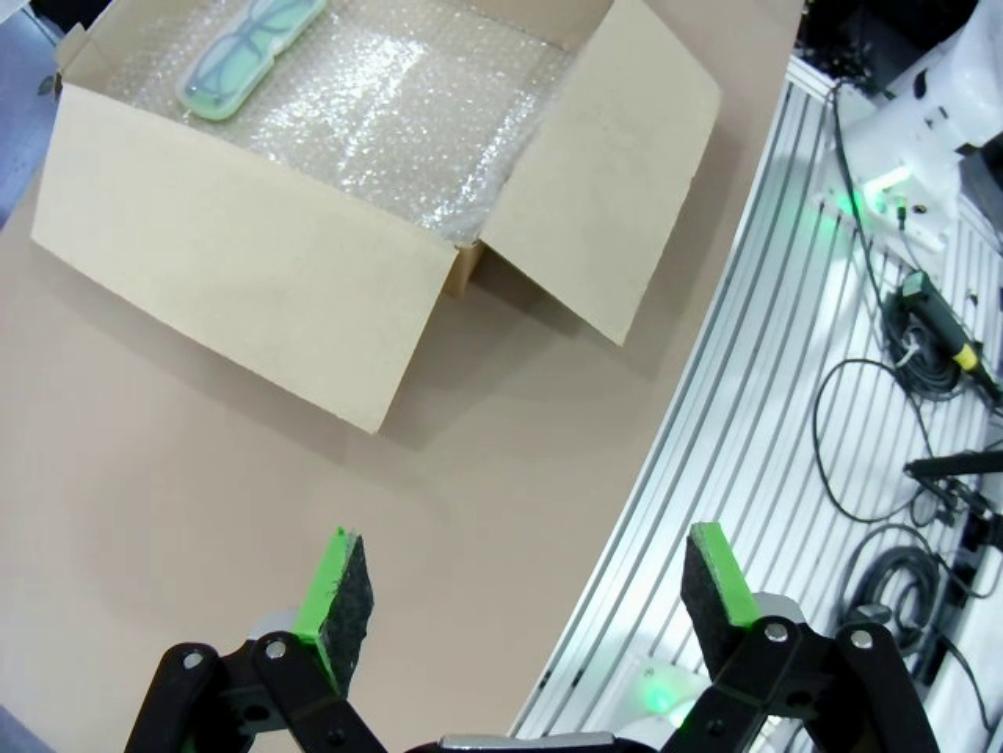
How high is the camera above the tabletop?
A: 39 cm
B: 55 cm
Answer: A
